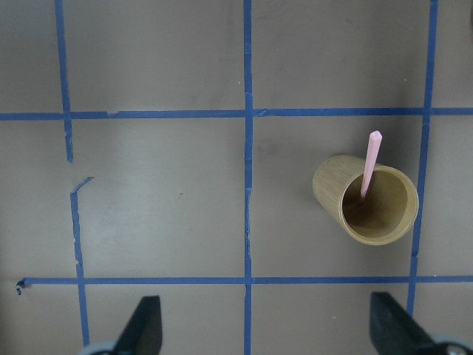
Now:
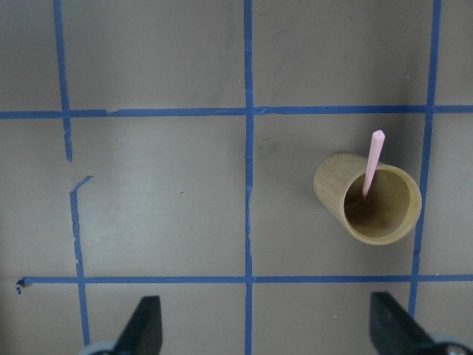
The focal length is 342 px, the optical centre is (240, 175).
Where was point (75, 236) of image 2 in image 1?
[75, 237]
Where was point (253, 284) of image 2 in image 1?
[253, 285]
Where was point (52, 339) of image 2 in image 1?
[52, 340]
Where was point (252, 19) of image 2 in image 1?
[251, 22]
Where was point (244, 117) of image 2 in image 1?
[243, 119]
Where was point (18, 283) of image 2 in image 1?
[18, 284]
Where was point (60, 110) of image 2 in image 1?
[61, 112]
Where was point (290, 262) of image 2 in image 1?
[289, 263]
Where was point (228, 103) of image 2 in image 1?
[227, 105]
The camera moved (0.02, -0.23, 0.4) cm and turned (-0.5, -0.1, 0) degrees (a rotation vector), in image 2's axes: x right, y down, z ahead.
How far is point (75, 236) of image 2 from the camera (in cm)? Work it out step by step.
Same point in image 1: (75, 237)
Lens distortion: small
Without the rotation = (75, 237) rotated by (0.5, 0.1, 0) degrees = (76, 234)
Disparity in y = 234 - 236 = -2 px, too small to triangulate
Estimated depth ~ 49.0 cm
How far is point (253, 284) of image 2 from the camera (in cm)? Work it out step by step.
Same point in image 1: (253, 285)
Lens distortion: small
Without the rotation = (253, 285) rotated by (0.5, 0.1, 0) degrees = (254, 282)
Disparity in y = 282 - 284 = -2 px, too small to triangulate
Estimated depth ~ 49.8 cm
